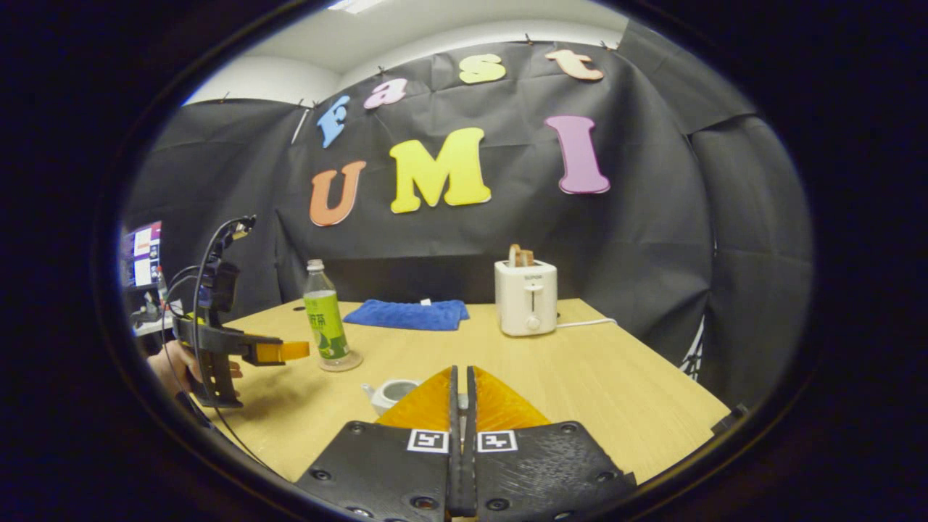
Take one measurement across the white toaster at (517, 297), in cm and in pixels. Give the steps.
Actual span ≈ 13.5 cm
Opposite edges: (495, 298), (556, 297)
Apparent span = sqrt((556 - 495)^2 + (298 - 297)^2) = 61 px
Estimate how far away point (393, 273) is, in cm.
84.9
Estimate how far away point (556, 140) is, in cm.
58.4
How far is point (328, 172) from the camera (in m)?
0.883
